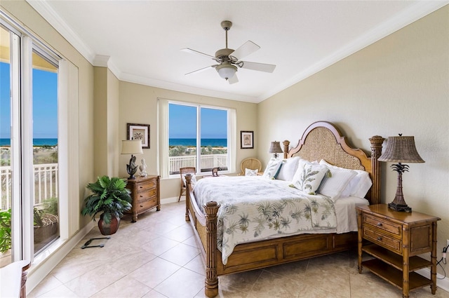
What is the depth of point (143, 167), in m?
4.168
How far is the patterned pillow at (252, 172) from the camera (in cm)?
449.0
